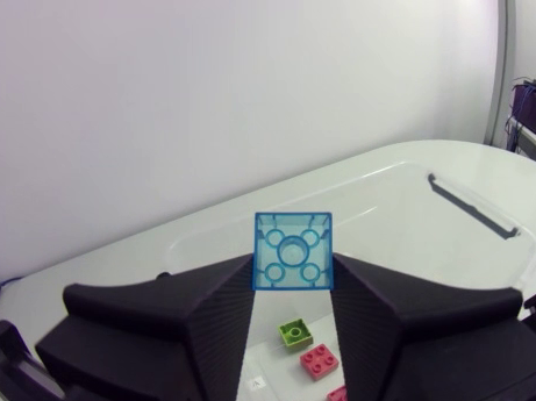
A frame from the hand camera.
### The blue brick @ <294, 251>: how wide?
3.2 cm

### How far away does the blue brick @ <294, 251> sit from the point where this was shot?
10.5 cm

